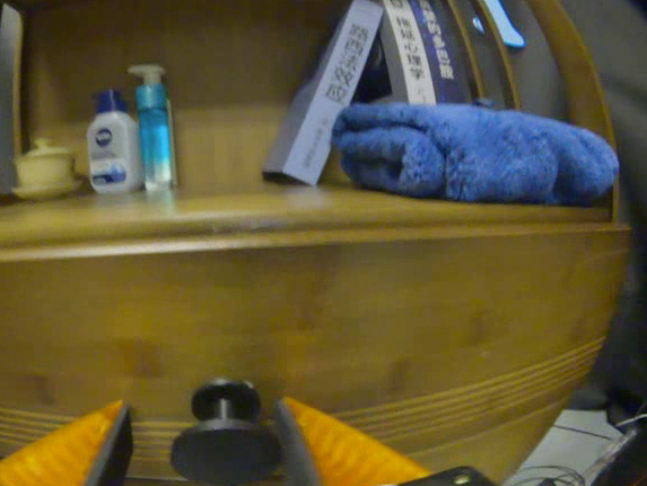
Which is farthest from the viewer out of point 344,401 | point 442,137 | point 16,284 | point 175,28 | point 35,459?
point 175,28

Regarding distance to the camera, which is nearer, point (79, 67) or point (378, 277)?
point (378, 277)

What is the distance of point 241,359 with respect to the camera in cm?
13.9

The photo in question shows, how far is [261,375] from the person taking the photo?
14.3 cm

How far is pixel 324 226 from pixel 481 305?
8.8cm

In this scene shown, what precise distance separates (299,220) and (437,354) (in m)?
0.10

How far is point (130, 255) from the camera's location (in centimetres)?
12.0

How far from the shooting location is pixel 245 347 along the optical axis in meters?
0.14

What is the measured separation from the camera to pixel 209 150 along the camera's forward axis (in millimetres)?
476

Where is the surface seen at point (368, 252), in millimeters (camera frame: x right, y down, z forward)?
(18, 4, 145)

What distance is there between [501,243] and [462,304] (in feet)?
0.12

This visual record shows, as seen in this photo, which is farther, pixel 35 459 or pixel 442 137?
pixel 442 137

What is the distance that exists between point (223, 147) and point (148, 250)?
0.40 meters

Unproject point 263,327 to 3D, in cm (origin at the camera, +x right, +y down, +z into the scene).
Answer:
(-2.2, 3.8, 13.9)

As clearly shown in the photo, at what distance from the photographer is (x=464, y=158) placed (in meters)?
0.17

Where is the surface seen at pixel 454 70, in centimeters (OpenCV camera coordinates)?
(16.3, -21.6, 35.5)

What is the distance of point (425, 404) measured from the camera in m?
0.17

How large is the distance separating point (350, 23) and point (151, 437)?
432 mm

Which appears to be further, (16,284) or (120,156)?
(120,156)

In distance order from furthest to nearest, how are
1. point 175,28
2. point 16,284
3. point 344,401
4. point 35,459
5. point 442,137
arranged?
point 175,28 → point 442,137 → point 344,401 → point 16,284 → point 35,459

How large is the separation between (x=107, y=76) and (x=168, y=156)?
0.606 ft

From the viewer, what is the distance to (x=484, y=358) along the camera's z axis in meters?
0.17

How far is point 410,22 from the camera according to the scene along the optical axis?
33.9 centimetres
